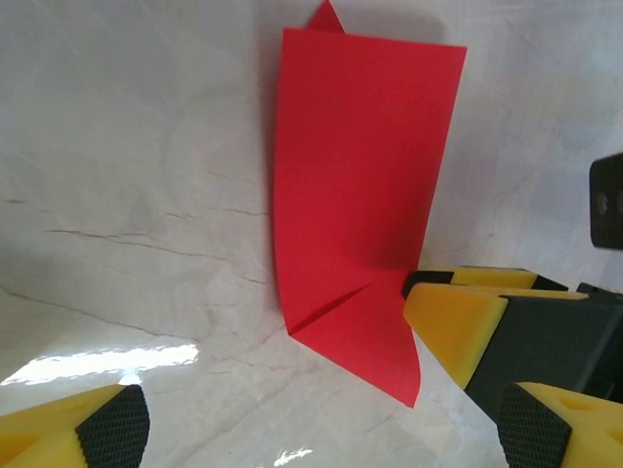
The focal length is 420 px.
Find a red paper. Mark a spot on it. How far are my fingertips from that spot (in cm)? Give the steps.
Where the fingertips would meet: at (321, 405), depth: about 9.3 cm
Red paper: at (365, 102), depth: about 15.1 cm
Forward = object depth - fingertip depth = 15.1 - 9.3 = 5.8 cm
Right of the fingertips: about 1.6 cm
Down from the fingertips: about -8.6 cm
Distance = sqrt(forward^2 + right^2 + down^2) = sqrt(5.8^2 + 1.6^2 + (-8.6)^2) = 10.5 cm
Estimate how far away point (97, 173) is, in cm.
9.7
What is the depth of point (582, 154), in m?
0.372
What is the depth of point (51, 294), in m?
0.098
